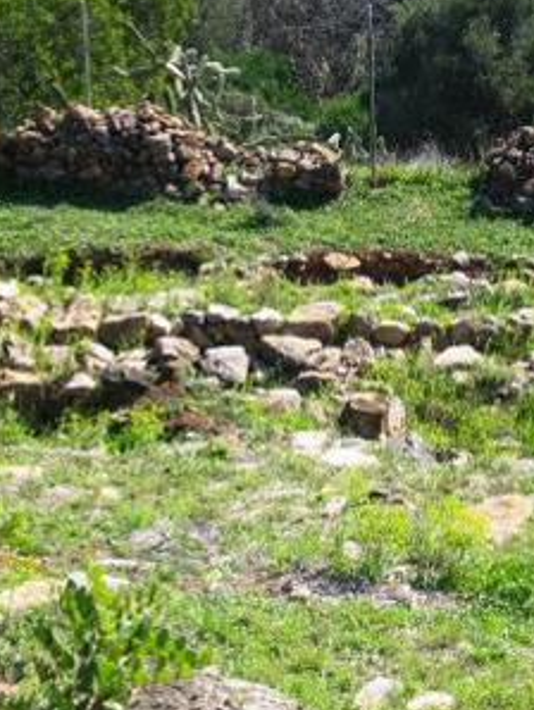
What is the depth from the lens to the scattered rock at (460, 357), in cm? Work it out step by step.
Opposite edges: (432, 361), (482, 355)
True size across the line of sight ~ 29.9 cm
Apparent size = sqrt((482 - 432)**2 + (361 - 355)**2) = 50 px
Focal length ~ 1480 px
Distance = focal length * true size / apparent size = 1480 * 29.9 / 50 = 885.0 cm
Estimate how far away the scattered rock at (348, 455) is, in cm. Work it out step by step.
Opposite edges: (318, 458), (377, 458)
True size across the line of sight ~ 29.0 cm
Apparent size = 377 - 318 = 59 px
Distance = focal length * true size / apparent size = 1480 * 29.0 / 59 = 727.5 cm
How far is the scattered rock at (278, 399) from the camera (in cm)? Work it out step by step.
Opposite edges: (259, 399), (302, 399)
True size across the line of sight ~ 23.6 cm
Apparent size = 302 - 259 = 43 px
Distance = focal length * true size / apparent size = 1480 * 23.6 / 43 = 812.3 cm
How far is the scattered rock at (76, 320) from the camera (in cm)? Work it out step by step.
Opposite edges: (51, 319), (101, 319)
True size across the line of sight ~ 30.8 cm
Apparent size = 101 - 51 = 50 px
Distance = focal length * true size / apparent size = 1480 * 30.8 / 50 = 911.7 cm
